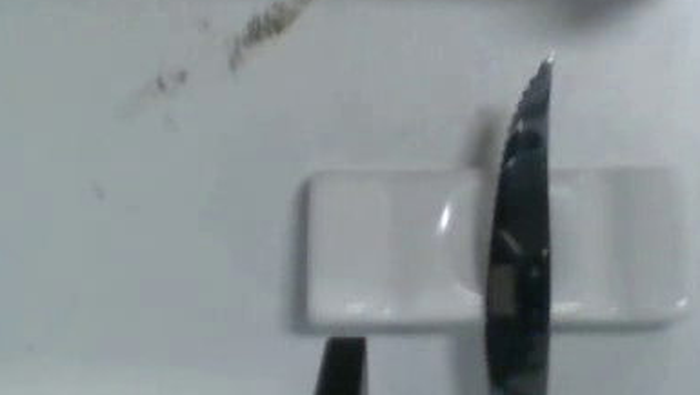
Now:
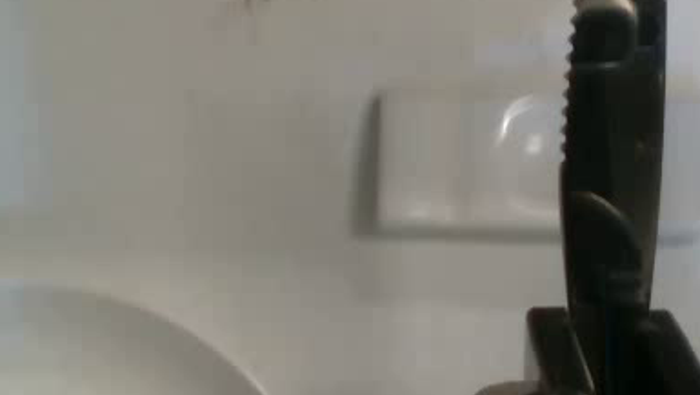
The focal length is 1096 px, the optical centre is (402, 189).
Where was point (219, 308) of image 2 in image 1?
out of view
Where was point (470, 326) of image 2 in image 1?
out of view
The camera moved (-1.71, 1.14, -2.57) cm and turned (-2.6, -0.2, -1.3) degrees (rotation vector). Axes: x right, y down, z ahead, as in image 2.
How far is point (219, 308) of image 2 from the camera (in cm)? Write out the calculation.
In image 1: out of view, so can't triangulate
Depth by eye ≈ 32.2 cm
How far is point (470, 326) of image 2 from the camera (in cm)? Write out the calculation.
In image 1: out of view, so can't triangulate
Depth by eye ≈ 32.6 cm
